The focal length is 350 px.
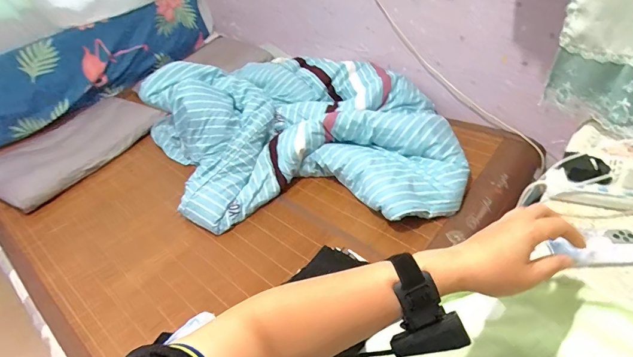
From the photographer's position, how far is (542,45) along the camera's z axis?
117.1 cm

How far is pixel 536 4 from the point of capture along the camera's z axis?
1.10m

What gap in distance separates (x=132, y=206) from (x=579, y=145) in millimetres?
1551

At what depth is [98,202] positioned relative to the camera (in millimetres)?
1467

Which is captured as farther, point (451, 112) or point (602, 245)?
point (451, 112)

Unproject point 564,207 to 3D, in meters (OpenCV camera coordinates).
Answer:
(0.516, 0.060, 0.738)

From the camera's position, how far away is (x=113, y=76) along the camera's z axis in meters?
1.88

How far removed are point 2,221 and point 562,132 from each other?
2160 mm

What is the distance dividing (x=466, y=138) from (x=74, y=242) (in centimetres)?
155.5

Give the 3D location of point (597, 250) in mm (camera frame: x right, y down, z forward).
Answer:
(521, 134, 658)

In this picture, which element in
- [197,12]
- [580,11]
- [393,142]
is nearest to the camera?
[580,11]

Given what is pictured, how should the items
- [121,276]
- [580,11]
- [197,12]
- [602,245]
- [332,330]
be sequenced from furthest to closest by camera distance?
[197,12] → [121,276] → [580,11] → [602,245] → [332,330]

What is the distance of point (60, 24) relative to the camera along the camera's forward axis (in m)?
1.74

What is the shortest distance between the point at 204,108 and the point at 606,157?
3.904 feet

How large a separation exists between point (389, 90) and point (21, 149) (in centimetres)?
168.0

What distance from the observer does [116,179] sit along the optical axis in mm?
1541

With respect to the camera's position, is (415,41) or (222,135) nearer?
(222,135)

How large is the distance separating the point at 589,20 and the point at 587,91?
0.572 feet

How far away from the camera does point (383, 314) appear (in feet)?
1.03

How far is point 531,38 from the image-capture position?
118.7 centimetres

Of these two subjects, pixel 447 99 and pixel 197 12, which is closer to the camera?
pixel 447 99

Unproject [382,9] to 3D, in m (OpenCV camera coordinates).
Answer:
(0.274, -0.707, 1.485)

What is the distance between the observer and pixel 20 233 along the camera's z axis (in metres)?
1.38
